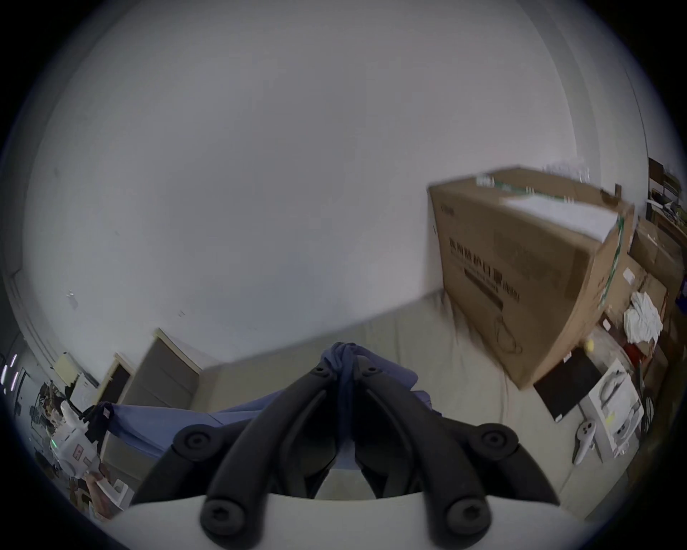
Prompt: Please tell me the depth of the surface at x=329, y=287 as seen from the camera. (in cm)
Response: 83.1 cm

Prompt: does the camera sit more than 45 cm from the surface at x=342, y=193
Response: yes

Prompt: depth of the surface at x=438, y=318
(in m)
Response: 0.769 m

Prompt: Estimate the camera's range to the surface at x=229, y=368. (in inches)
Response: 36.8 in

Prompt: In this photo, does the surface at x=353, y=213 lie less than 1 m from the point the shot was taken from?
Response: yes

